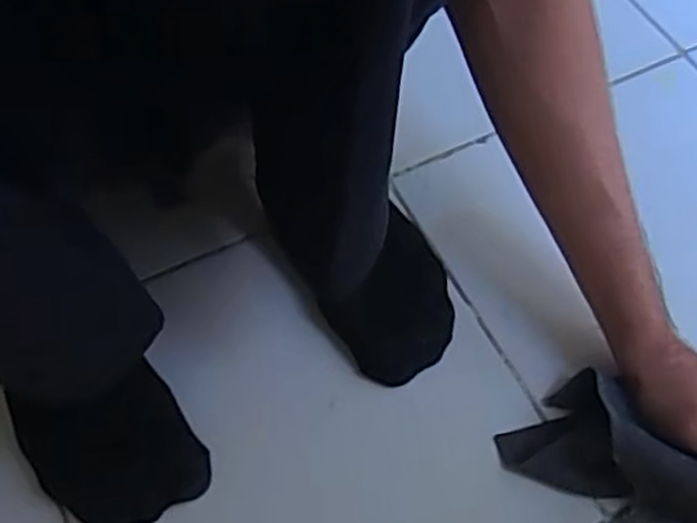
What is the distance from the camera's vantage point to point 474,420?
0.539m

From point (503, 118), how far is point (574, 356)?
0.687 feet

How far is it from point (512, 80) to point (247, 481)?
0.969ft

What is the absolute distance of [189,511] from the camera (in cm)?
51.1

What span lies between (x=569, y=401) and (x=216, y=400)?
0.765ft

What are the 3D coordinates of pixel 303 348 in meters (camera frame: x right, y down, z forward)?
(-0.030, 0.060, 0.559)

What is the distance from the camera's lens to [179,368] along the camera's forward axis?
54.5 centimetres

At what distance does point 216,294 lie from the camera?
0.576 metres

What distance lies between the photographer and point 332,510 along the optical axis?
517mm

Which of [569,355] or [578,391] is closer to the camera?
[578,391]

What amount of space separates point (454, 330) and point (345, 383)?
0.278ft

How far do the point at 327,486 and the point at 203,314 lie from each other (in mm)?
145

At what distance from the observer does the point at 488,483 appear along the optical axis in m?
0.519

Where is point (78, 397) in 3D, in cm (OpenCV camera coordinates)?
(-13.4, 6.8, 41.4)

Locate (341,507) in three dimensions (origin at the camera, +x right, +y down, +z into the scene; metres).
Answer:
(-0.003, 0.157, 0.518)

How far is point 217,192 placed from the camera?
62.5 centimetres

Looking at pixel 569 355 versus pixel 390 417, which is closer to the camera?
pixel 390 417

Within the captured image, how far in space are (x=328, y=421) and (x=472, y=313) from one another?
12.9 centimetres

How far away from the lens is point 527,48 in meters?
0.447

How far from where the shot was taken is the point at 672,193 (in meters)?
0.706
